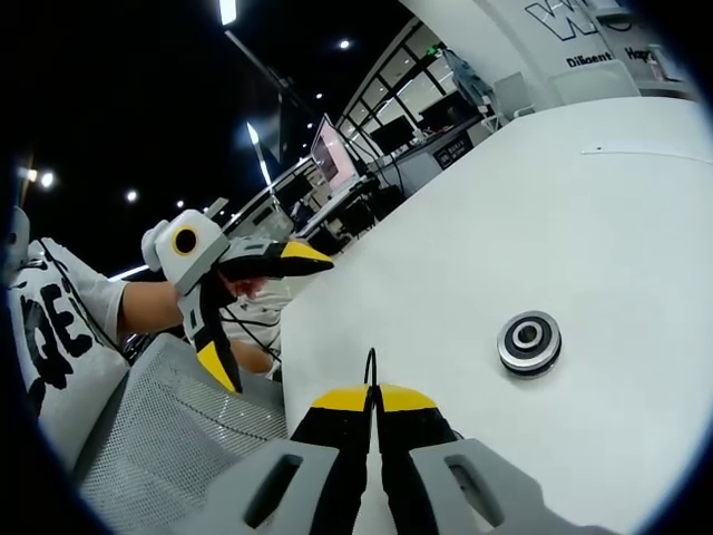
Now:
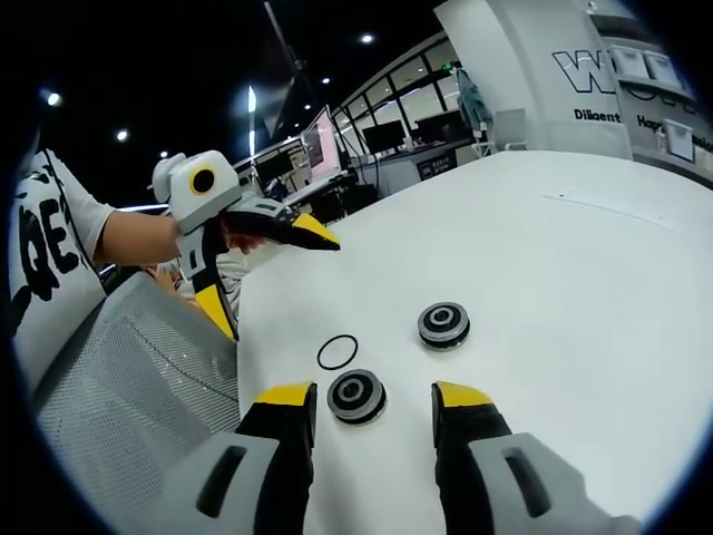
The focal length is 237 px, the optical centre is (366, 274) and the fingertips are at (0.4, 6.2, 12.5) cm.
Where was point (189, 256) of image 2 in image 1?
[190, 316]
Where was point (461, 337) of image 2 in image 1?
[555, 357]
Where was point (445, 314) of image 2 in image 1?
[531, 332]
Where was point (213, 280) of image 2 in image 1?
[213, 336]
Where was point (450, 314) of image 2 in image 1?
[538, 331]
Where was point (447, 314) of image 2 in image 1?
[534, 332]
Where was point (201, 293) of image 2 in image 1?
[202, 352]
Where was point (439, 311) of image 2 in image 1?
[522, 328]
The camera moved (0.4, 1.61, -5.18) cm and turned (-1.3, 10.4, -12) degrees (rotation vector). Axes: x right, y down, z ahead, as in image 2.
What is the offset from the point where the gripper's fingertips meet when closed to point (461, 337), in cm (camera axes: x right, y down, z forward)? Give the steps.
In image 1: (555, 357)
Lens distortion: too large to triangulate
Estimated depth: about 16.9 cm
Right of the camera: about 7.4 cm
Down from the camera: about 4.9 cm
From the fingertips = (right, down, depth) - fingertips = (7.4, 4.9, 16.9) - (0.4, 6.2, 12.5) = (7.0, -1.3, 4.4) cm
Between the fingers? no
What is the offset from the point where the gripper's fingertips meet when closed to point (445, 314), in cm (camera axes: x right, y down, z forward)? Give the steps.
In image 1: (531, 332)
Lens distortion: too large to triangulate
Estimated depth: about 18.4 cm
Right of the camera: about 6.4 cm
Down from the camera: about 3.3 cm
From the fingertips = (right, down, depth) - fingertips = (6.4, 3.3, 18.4) - (0.4, 6.2, 12.5) = (6.0, -2.9, 5.9) cm
Between the fingers? no
